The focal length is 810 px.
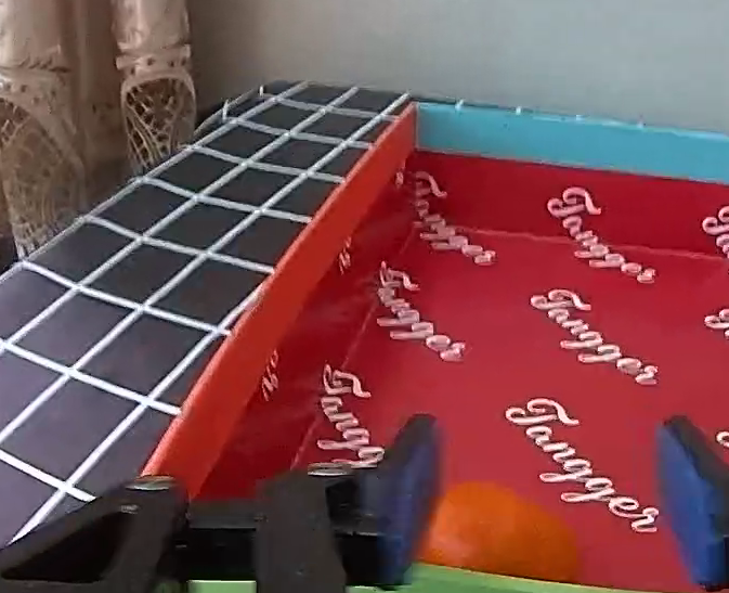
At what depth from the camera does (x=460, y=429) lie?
25.5cm

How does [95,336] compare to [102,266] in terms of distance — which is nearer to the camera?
[95,336]

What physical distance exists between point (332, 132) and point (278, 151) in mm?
40

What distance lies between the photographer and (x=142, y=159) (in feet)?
2.030

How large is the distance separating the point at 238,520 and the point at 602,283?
255 mm

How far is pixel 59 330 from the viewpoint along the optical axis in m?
0.316

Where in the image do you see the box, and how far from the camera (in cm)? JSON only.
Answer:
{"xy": [502, 531], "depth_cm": 17.3}

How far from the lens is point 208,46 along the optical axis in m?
0.642

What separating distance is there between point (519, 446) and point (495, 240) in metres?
0.132

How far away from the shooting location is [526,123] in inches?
13.25

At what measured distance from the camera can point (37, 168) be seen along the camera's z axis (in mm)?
565

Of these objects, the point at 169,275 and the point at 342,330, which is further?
the point at 169,275

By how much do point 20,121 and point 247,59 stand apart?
192mm

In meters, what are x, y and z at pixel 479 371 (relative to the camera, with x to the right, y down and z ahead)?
(0.040, 0.026, 0.281)

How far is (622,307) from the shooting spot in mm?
307

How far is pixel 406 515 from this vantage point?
102 millimetres

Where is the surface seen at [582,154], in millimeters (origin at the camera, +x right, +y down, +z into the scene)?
(92, -61, 334)

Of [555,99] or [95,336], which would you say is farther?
[555,99]
